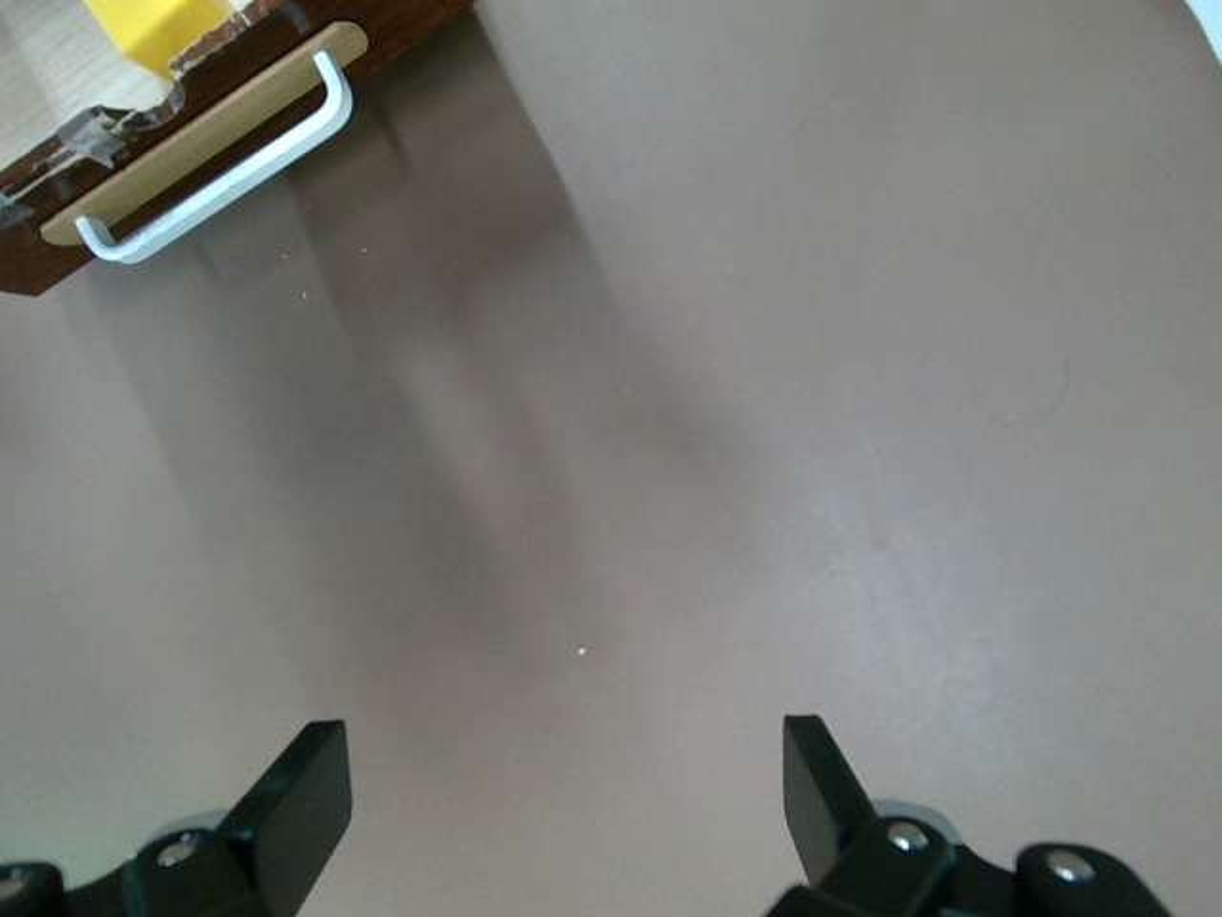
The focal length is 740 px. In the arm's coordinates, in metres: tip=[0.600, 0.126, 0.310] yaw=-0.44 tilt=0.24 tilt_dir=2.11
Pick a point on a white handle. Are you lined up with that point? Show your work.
White handle: pixel (333, 113)
Spot straight below the gripper: (691, 562)
Error right in the image ≈ -0.160 m
Error up in the image ≈ 0.237 m
Image right, in the arm's axes = (cos(yaw), sin(yaw)) = (cos(-0.44), sin(-0.44)) = (0.905, -0.426)
Image up, in the arm's axes = (-sin(yaw), cos(yaw)) = (0.426, 0.905)
Move = error right * image right + error up * image up = -0.160 * (0.905, -0.426) + 0.237 * (0.426, 0.905) = (-0.044, 0.283) m
New position = tip + move = (0.600, 0.126) + (-0.044, 0.283) = (0.556, 0.409) m
Length of the move = sqrt((-0.044)^2 + 0.283^2) = 0.286 m
Lined up (within 0.02 m)? 0.286 >= 0.02, so no
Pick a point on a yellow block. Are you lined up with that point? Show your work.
Yellow block: pixel (149, 29)
Spot straight below the gripper: (691, 562)
Error right in the image ≈ -0.245 m
Error up in the image ≈ 0.277 m
Image right, in the arm's axes = (cos(yaw), sin(yaw)) = (cos(-0.44), sin(-0.44)) = (0.905, -0.426)
Image up, in the arm's axes = (-sin(yaw), cos(yaw)) = (0.426, 0.905)
Move = error right * image right + error up * image up = -0.245 * (0.905, -0.426) + 0.277 * (0.426, 0.905) = (-0.104, 0.355) m
New position = tip + move = (0.600, 0.126) + (-0.104, 0.355) = (0.496, 0.481) m
Length of the move = sqrt((-0.104)^2 + 0.355^2) = 0.370 m
Lined up (within 0.02 m)? 0.370 >= 0.02, so no
